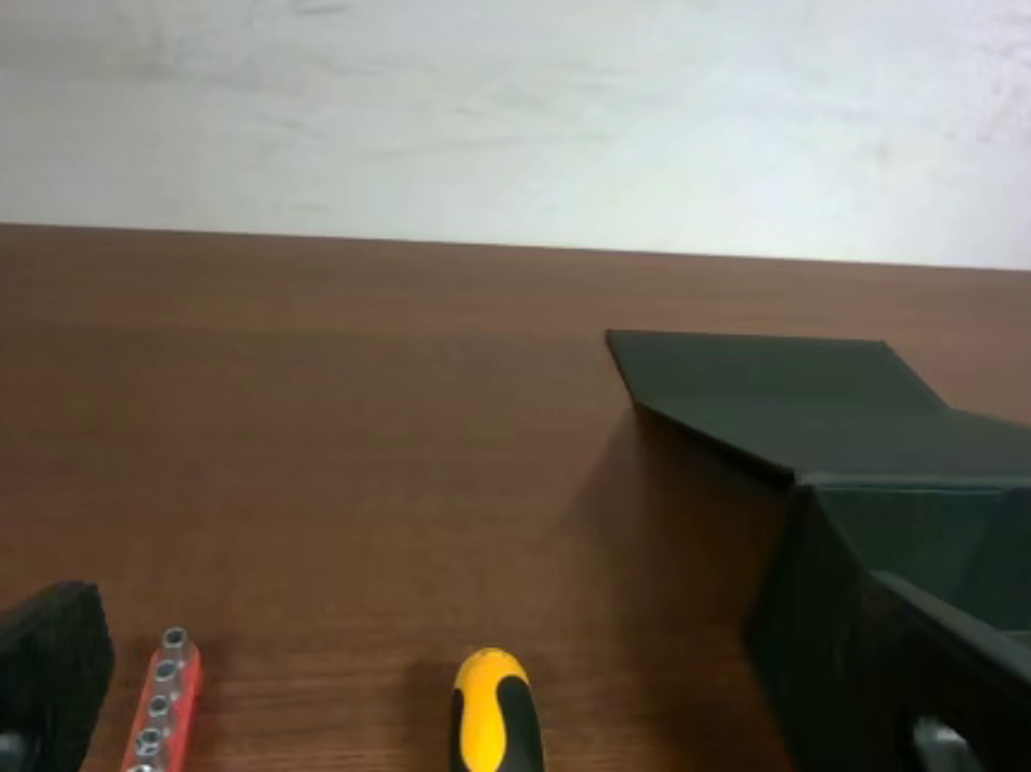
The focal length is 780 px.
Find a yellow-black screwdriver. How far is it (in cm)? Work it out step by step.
Location: (496, 727)
Edge pixels: (453, 709), (534, 709)
Apparent span = 534 - 453 = 81 px
True span: about 2.6 cm
Depth = focal length * true span / apparent span = 780 * 2.6 / 81 = 25.0 cm
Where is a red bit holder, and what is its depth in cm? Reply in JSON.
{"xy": [161, 723], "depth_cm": 24.2}
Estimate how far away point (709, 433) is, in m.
0.37
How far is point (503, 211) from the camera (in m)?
0.63
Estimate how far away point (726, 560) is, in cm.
35.1
